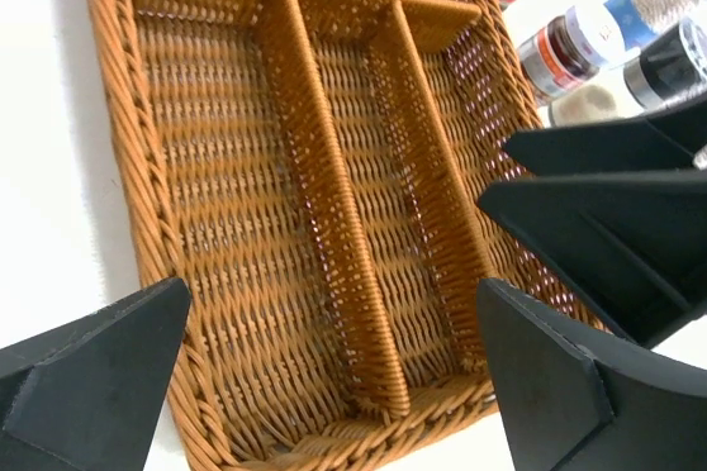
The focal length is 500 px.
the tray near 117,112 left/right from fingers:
left: 9 cm
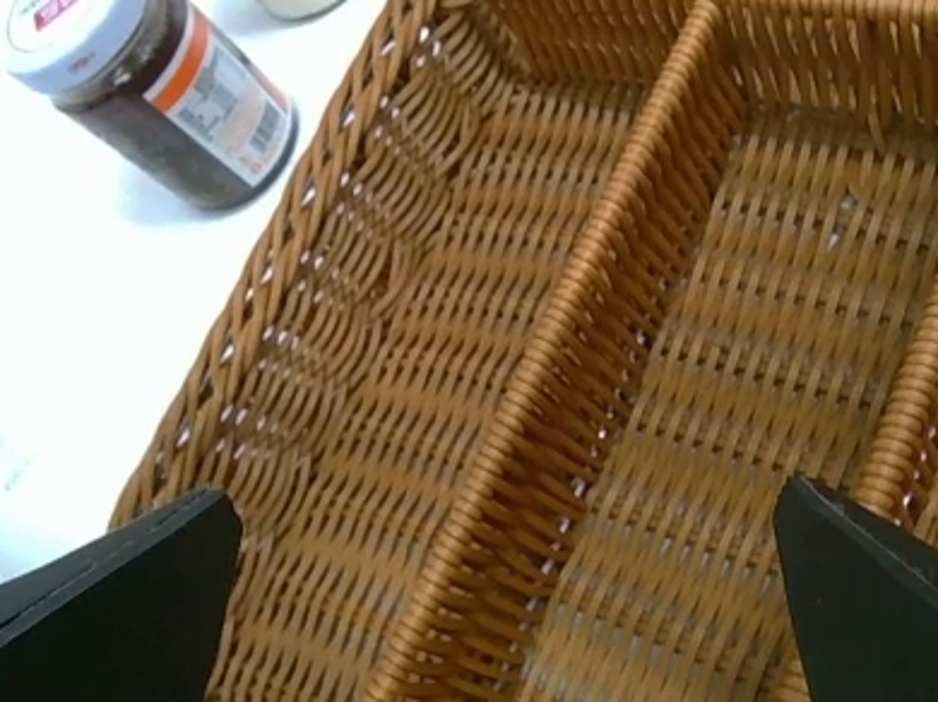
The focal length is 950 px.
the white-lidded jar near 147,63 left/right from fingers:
left: 13 cm
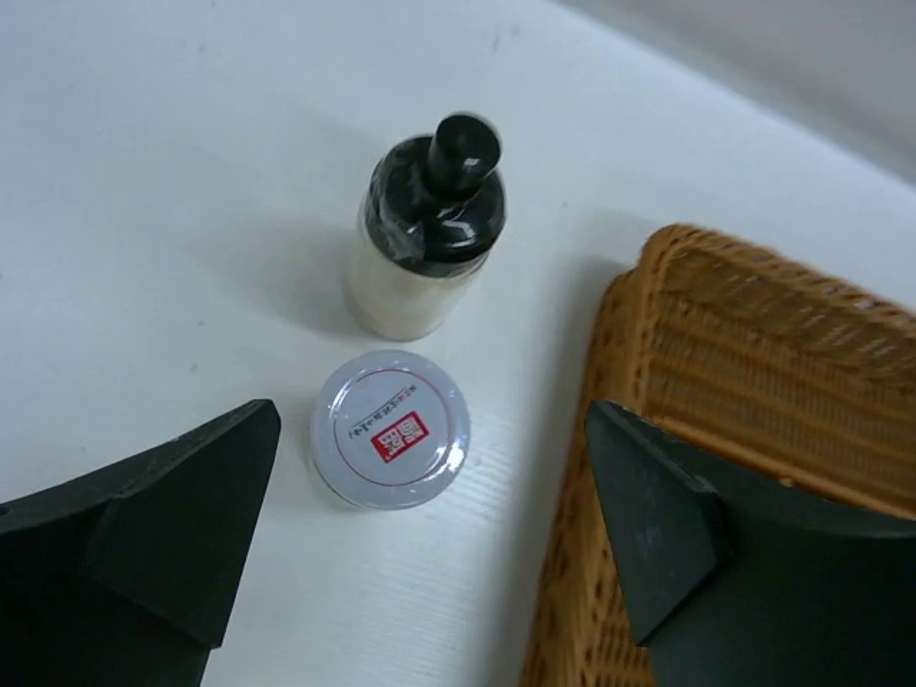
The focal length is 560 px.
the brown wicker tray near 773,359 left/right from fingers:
right: 23 cm
